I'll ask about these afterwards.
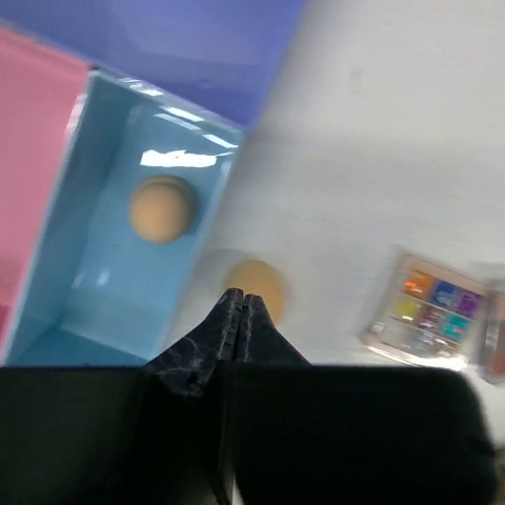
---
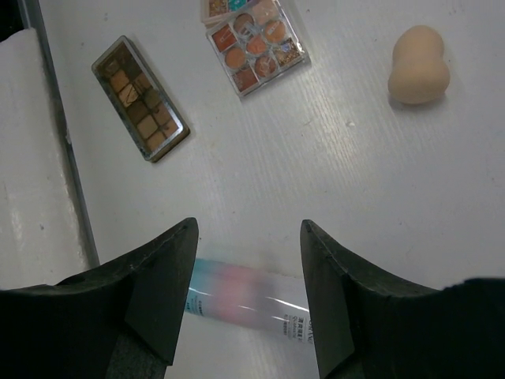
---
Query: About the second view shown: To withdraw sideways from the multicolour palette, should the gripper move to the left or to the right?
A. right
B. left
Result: A
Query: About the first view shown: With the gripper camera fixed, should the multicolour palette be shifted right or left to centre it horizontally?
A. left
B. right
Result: A
